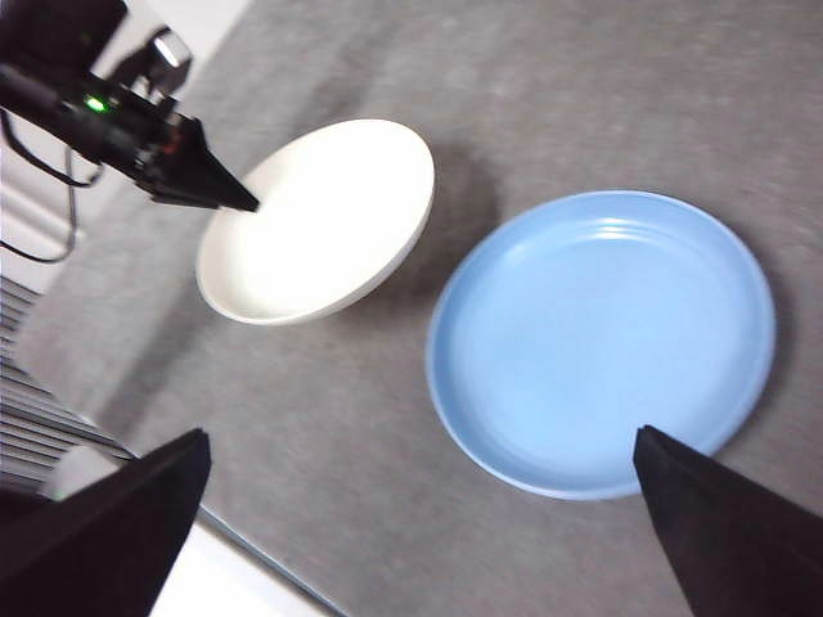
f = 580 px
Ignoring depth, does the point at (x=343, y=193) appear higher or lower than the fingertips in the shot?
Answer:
Higher
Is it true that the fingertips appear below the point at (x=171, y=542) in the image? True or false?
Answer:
False
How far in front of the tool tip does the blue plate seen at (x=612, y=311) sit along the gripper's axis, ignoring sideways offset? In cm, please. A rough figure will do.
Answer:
About 23 centimetres
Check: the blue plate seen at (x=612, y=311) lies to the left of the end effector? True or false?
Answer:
False
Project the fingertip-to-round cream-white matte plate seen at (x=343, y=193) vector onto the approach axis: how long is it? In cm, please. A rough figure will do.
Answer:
About 37 centimetres
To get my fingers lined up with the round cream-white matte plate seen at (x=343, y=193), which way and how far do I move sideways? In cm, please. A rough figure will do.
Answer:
Left 6 centimetres
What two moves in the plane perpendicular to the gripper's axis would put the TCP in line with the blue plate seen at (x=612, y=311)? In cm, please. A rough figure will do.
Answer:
Right 12 centimetres, down 6 centimetres
